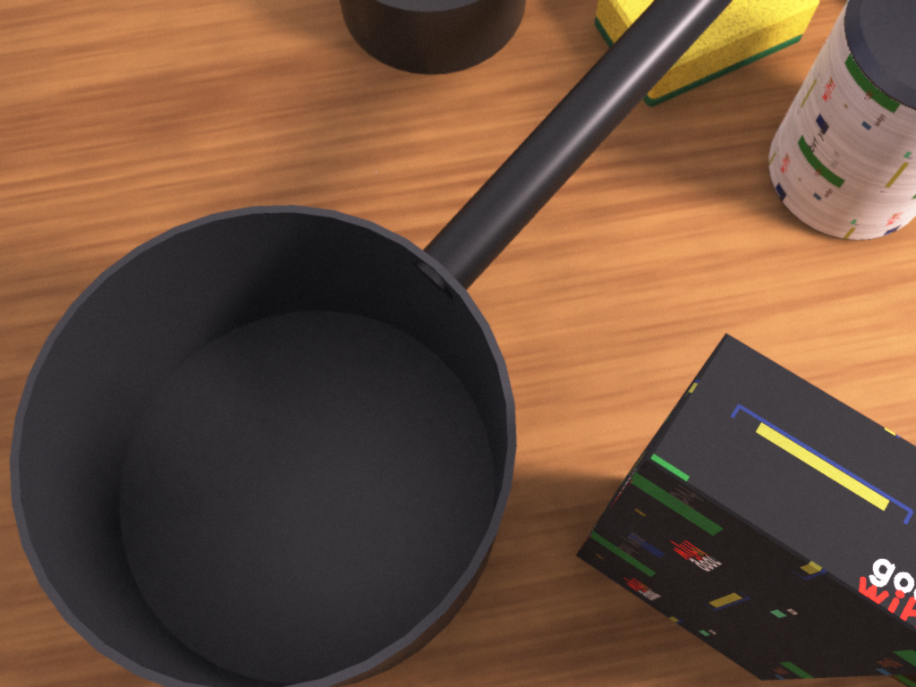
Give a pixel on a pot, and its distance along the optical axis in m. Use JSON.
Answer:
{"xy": [294, 420], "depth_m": 0.425}

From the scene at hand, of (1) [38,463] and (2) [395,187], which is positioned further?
(2) [395,187]

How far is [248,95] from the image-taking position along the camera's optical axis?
485 millimetres

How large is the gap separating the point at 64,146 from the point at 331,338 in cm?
16.9

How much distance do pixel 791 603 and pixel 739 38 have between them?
0.942ft

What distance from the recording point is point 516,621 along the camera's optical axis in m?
0.40

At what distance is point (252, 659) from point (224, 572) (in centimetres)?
3.7

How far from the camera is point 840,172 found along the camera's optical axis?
0.41m

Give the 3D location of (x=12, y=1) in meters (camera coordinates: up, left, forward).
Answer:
(0.177, 0.230, 0.507)

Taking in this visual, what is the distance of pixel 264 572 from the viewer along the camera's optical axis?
1.324ft

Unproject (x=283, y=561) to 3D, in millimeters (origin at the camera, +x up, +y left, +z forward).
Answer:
(-90, 72, 405)

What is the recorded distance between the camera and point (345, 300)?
427 mm

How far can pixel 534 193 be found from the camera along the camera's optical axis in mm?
353

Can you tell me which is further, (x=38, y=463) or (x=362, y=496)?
(x=362, y=496)

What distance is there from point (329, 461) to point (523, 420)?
0.280ft

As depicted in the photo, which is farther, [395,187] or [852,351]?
[395,187]

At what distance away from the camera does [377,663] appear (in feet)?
1.00

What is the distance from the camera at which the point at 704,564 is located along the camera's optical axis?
11.42 inches
